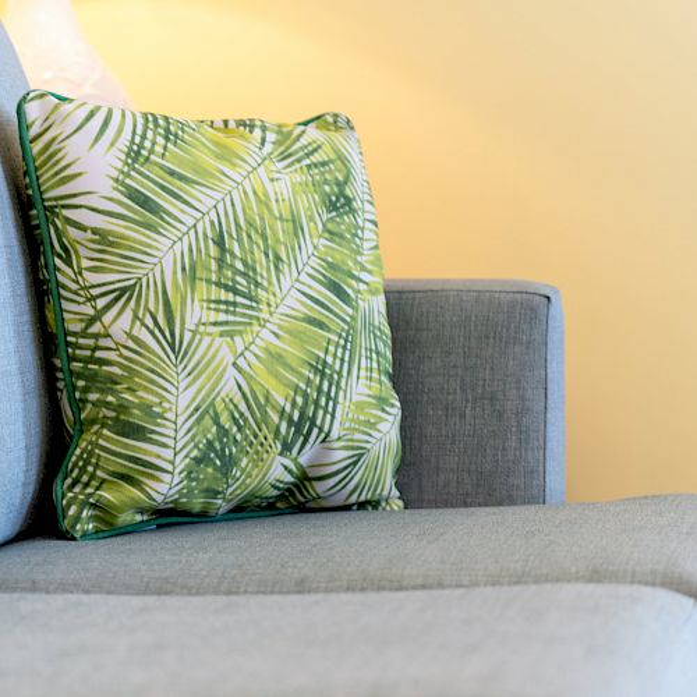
What's the distance from my viewpoint to the palm leaf print pillow at [211, 317]?
1) 2.96 meters
2) 4.40 meters
3) 1.98 meters
3
Distance of the palm leaf print pillow at [211, 317] relative to the point at [197, 166]?
1) 0.17 meters
2) 0.34 meters
3) 0.65 meters
1
What distance is the point at [197, 166] from the camera at?
1) 2.03 meters
2) 9.31 meters
3) 5.61 meters
4) 3.37 meters
1
Quick check: how far is the point at [137, 573] from the point at [246, 402]?
1) 0.64 meters
2) 0.29 meters
3) 0.06 meters
4) 0.13 meters
2
What depth does the camera see the point at [137, 573] at?
1) 2.55 meters
2) 1.76 meters
2
